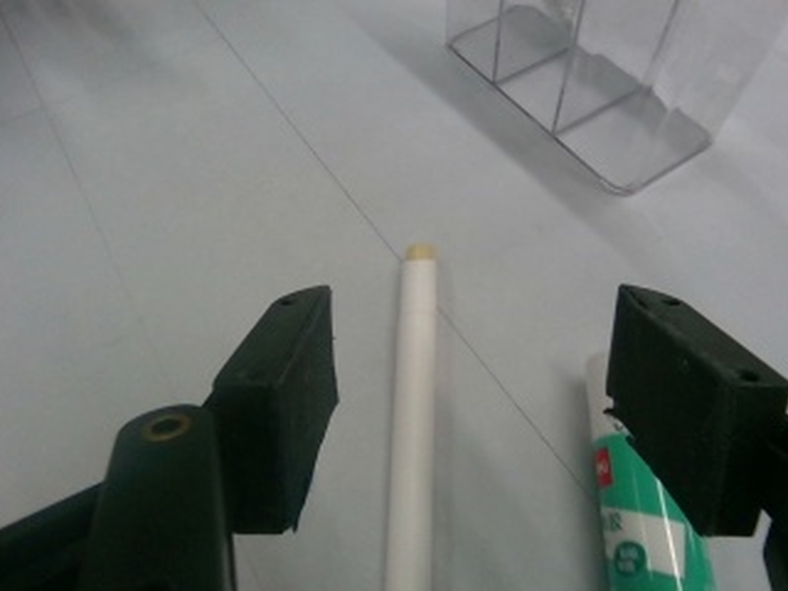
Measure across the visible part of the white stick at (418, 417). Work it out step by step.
Actual span ≈ 1.3 cm
Opposite edges: (393, 417), (435, 418)
Span in pixels = sqrt((435 - 393)^2 + (418 - 417)^2) = 42 px
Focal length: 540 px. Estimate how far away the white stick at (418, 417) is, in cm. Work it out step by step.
Depth = focal length * actual span / span in pixels = 540 * 1.3 / 42 = 16.7 cm
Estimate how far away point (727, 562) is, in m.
0.147
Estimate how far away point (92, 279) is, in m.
0.203
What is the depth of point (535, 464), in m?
0.163
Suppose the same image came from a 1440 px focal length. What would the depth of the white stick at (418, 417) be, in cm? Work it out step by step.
Depth = focal length * actual span / span in pixels = 1440 * 1.3 / 42 = 44.6 cm
